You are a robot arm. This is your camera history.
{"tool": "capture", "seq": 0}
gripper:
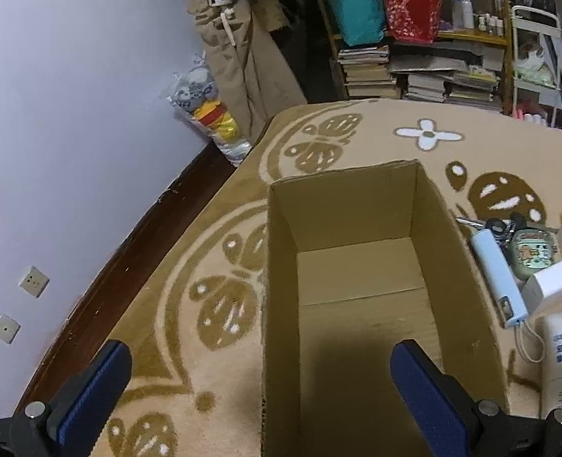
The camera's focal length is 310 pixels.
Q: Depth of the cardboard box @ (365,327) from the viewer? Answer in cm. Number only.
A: 27.3
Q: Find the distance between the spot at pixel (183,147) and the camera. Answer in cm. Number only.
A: 123.2
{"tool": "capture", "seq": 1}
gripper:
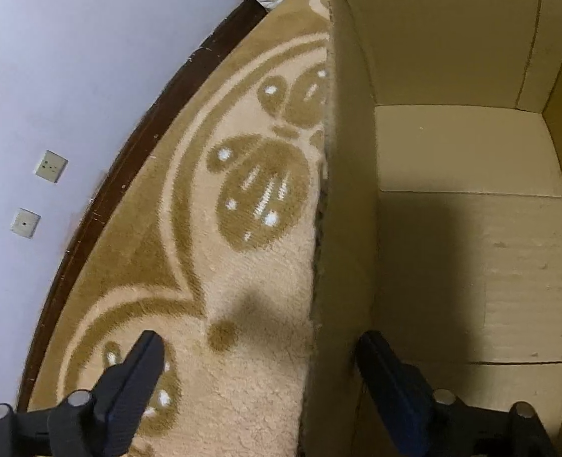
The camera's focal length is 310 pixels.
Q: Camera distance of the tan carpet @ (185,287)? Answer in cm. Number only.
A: 22.5
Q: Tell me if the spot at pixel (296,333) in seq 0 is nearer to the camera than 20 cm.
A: no
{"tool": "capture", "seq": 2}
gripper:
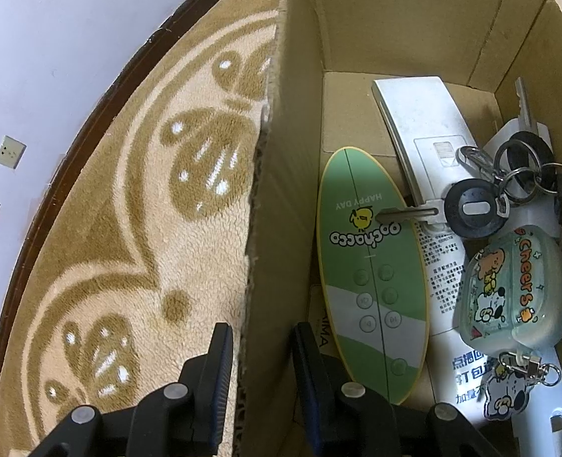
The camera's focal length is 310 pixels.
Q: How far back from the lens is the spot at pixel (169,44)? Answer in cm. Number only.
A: 92.0
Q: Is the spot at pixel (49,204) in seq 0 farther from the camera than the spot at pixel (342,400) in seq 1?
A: yes
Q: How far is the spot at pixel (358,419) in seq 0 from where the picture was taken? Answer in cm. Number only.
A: 21.6
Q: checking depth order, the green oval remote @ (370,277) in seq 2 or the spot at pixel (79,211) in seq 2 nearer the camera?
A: green oval remote @ (370,277) in seq 2
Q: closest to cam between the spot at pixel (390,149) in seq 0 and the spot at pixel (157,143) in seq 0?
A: spot at pixel (390,149) in seq 0
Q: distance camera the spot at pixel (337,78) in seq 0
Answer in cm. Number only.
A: 111.1
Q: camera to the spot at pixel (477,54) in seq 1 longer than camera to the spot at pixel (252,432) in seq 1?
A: no
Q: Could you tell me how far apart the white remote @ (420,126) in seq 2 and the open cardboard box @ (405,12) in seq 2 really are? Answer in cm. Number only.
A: 6.9
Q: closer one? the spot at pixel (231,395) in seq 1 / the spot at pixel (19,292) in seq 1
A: spot at pixel (231,395) in seq 1
